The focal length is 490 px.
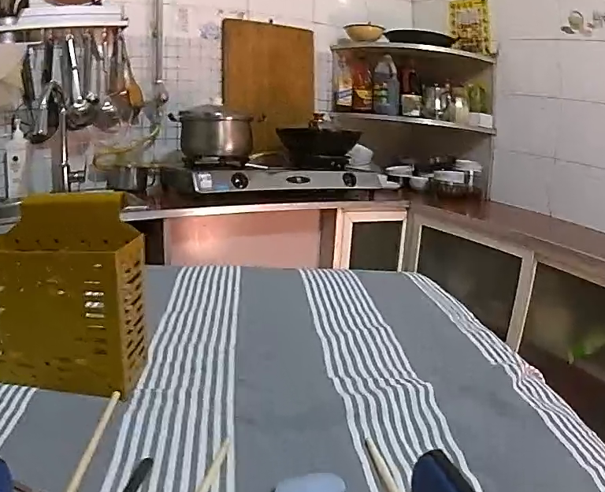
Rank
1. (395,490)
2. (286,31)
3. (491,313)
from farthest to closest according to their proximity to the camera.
(286,31) > (491,313) > (395,490)

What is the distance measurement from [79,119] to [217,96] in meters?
0.578

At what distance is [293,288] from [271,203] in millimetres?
809

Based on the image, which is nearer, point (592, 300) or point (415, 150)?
point (592, 300)

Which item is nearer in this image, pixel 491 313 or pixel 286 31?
pixel 491 313

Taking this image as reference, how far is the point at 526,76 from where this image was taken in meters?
1.842

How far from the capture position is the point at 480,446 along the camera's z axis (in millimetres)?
336

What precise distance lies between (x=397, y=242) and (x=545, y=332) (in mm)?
646

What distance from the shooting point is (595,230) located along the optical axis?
5.363 ft

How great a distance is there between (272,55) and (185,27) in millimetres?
389

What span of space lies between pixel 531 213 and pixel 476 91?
23.03 inches

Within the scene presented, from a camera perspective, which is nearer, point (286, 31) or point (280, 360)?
point (280, 360)

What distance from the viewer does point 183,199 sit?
143.2 centimetres

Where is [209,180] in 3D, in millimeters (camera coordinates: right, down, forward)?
(-265, -193, 1394)

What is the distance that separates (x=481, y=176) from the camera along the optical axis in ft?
6.801

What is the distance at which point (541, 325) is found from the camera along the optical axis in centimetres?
135.3

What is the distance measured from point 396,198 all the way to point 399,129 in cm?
69.7

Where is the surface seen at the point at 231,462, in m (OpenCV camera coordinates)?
(-0.045, 0.148, 0.307)

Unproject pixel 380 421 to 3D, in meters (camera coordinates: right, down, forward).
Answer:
(0.066, 0.136, 0.366)

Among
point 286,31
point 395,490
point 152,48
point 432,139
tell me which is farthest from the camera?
point 432,139

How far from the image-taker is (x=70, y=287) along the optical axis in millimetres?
351

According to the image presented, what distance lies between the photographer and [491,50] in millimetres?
1978

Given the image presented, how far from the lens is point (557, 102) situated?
1739 millimetres
